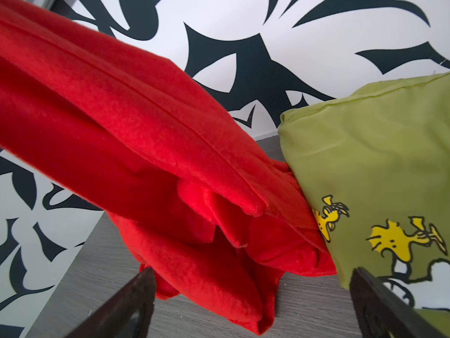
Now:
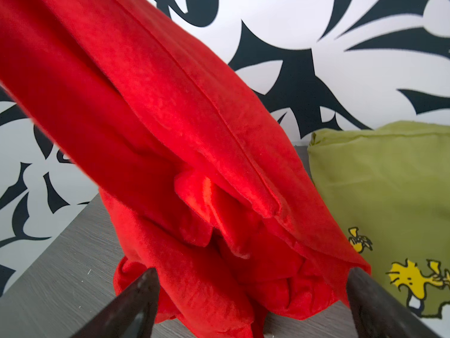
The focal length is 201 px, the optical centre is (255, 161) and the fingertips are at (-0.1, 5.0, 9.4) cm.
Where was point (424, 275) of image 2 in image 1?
[408, 234]
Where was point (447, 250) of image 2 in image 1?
[428, 203]
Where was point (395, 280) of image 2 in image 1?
[377, 245]
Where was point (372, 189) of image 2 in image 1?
[345, 155]
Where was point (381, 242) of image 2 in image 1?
[358, 207]
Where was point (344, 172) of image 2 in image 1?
[314, 143]
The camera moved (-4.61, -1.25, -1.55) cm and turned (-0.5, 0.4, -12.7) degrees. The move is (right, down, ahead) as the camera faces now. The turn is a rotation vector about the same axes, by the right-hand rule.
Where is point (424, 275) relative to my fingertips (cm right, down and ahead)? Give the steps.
In image 1: (408, 234)
Lens distortion: small
With the camera's turn undone = (408, 234) rotated by (0.5, -0.4, 12.7) degrees = (386, 263)
Parallax in x = 386 - 424 = -38 px
Pixels from centre = 386 - 255 = 131 px
Depth = (focal length × move right - pixels from centre × move ahead) / parallax = (201 × (-4.61) - 131 × (-1.55)) / (-38) = (-926.61 - (-203.05)) / (-38) = -723.56 / (-38) = 19.0 cm
Right of the camera ≈ 16.0 cm
Down from the camera ≈ 10.0 cm
From the fingertips = (right, down, depth) - fingertips = (16.0, 10.0, 19.0) - (-0.1, 5.0, 9.4) = (16.1, 5.0, 9.6) cm
Would closing now pinch that exact spot? no
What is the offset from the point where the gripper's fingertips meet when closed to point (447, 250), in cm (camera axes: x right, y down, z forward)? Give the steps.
In image 1: (428, 203)
Lens distortion: small
With the camera's turn undone = (428, 203) rotated by (0.5, -0.4, 12.7) degrees = (412, 237)
Parallax in x = 412 - 447 = -35 px
Pixels from centre = 412 - 255 = 157 px
Depth = (focal length × move right - pixels from centre × move ahead) / parallax = (201 × (-4.61) - 157 × (-1.55)) / (-35) = (-926.61 - (-243.35)) / (-35) = -683.26 / (-35) = 19.5 cm
Right of the camera ≈ 18.7 cm
Down from the camera ≈ 8.0 cm
From the fingertips = (right, down, depth) - fingertips = (18.7, 8.0, 19.5) - (-0.1, 5.0, 9.4) = (18.8, 3.0, 10.1) cm
Would closing now pinch that exact spot? no
